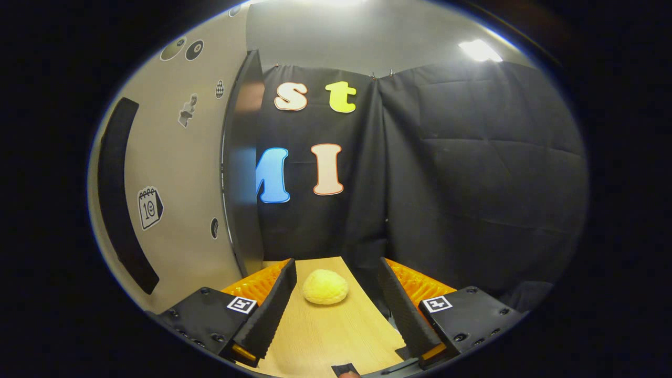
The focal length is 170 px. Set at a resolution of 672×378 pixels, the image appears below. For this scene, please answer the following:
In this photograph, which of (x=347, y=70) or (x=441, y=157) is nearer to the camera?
(x=441, y=157)

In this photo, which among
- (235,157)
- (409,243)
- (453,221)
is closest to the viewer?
(235,157)

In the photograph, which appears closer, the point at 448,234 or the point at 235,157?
the point at 235,157

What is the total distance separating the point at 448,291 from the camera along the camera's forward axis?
0.07 meters

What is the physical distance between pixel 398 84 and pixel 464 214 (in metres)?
0.87

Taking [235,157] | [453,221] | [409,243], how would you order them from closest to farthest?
[235,157]
[453,221]
[409,243]

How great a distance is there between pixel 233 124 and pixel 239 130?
55 mm

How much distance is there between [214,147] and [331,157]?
0.62 metres

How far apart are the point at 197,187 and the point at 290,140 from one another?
0.62 meters

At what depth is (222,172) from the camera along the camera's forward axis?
11.63 inches

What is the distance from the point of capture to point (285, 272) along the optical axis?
0.12 metres

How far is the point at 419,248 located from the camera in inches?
29.06

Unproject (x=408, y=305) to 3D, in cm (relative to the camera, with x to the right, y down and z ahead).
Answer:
(4.0, 7.2, 6.7)

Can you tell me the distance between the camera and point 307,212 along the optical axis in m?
0.82

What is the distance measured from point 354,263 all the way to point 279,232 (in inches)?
19.41

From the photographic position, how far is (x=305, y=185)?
806 mm

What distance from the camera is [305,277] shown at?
64.3cm

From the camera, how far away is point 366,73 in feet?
2.91

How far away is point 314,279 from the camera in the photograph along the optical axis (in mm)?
524

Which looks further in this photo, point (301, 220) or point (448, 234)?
point (301, 220)

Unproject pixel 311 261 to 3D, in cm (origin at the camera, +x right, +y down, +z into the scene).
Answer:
(-13.3, 41.0, 80.3)

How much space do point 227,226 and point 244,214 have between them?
0.11 metres

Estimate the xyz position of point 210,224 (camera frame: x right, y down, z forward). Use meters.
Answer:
(-0.242, 0.070, 0.247)
